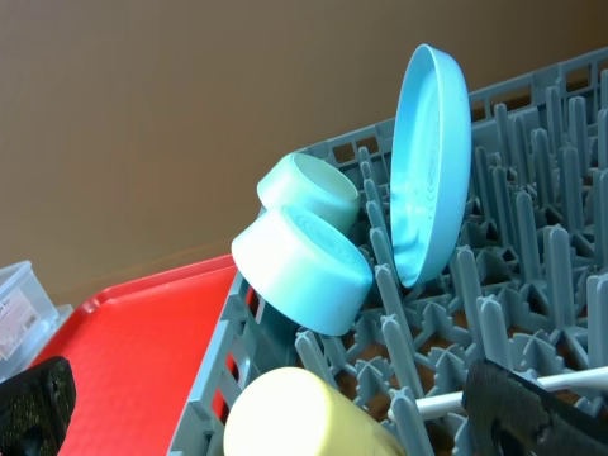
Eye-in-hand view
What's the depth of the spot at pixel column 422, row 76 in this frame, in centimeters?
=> 35.6 centimeters
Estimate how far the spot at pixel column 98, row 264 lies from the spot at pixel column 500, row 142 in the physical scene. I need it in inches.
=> 25.4 inches
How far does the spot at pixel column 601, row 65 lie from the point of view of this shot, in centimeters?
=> 50.1 centimeters
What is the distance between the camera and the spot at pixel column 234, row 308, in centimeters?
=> 30.3 centimeters
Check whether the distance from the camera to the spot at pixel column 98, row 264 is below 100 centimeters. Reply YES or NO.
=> YES
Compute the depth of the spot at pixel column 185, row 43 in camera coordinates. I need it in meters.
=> 0.525 meters
